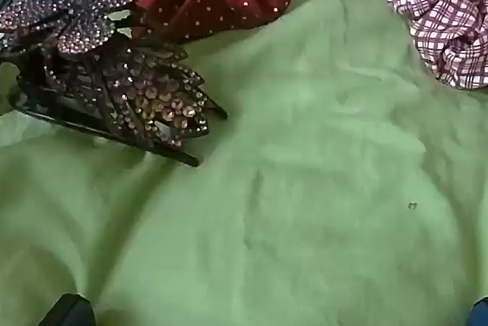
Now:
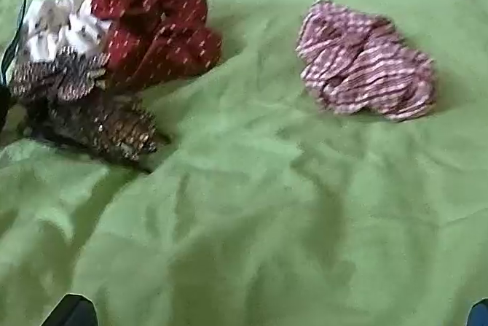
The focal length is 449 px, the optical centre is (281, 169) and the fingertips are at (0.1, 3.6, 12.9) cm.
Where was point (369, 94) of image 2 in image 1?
out of view
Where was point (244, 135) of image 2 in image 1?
[336, 113]
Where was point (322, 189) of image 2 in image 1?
[455, 203]
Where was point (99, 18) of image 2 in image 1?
out of view
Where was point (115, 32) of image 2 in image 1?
out of view
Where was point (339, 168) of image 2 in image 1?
[471, 172]
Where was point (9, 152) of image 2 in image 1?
out of view
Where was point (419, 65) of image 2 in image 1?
out of view
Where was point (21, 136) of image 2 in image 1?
[13, 106]
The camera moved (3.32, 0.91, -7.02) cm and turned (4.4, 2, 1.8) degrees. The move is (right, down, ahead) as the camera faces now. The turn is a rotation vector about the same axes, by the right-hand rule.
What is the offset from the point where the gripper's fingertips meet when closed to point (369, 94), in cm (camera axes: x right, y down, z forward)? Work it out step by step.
In image 1: out of view, so can't triangulate
Depth ~ 23.5 cm
Right of the camera = (x - centre x) * depth / focal length = (369 - 281) * 23.5 / 449 = 4.6 cm
Down from the camera = (y - centre y) * depth / focal length = (94 - 169) * 23.5 / 449 = -3.9 cm
Offset = (right, down, depth) - fingertips = (4.6, -3.9, 23.5) - (0.1, 3.6, 12.9) = (4.5, -7.5, 10.6) cm
Between the fingers? no
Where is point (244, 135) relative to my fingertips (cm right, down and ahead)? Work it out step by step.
In image 1: (336, 113)
Lens distortion: small
Corrected for the turn = (336, 113) rotated by (-4.4, -2, -1.8) degrees = (319, 146)
Shift in x = 319 - 244 = 75 px
Pixels from centre = 319 - 281 = 38 px
Depth = (focal length * move right - pixels from centre * move ahead) / shift = (449 * 3.32 - 38 * (-7.02)) / 75 = (1490.68 - (-266.76)) / 75 = 1757.44 / 75 = 23.4 cm
Right of the camera = (x - centre x) * depth / focal length = (244 - 281) * 23.4 / 449 = -1.9 cm
Down from the camera = (y - centre y) * depth / focal length = (135 - 169) * 23.4 / 449 = -1.8 cm
Offset = (right, down, depth) - fingertips = (-1.9, -1.8, 23.4) - (0.1, 3.6, 12.9) = (-2.0, -5.4, 10.5) cm
Between the fingers? no
